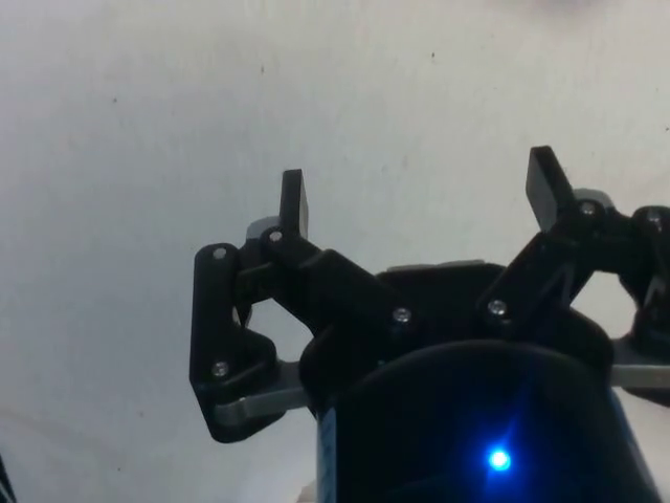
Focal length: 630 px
How far off is the surface at x=418, y=133 from the plain white cloth near x=157, y=126 (m)?
Answer: 0.202m.
Need to know the nearer one: the surface at x=149, y=424 or the surface at x=406, y=210.
Answer: The surface at x=406, y=210.
How far back from the lens is the surface at x=652, y=119 (m)?
Answer: 0.493m.
Give me the depth of the plain white cloth near x=157, y=126. In m, please.
Answer: 0.494m.
What depth does the camera see the surface at x=217, y=178 at (m)?
Answer: 0.516m.
From the camera, how far is the surface at x=428, y=254 (m)?
Answer: 0.552m.
What's the camera's distance to the surface at x=418, y=133 (m)?
Answer: 0.497m.
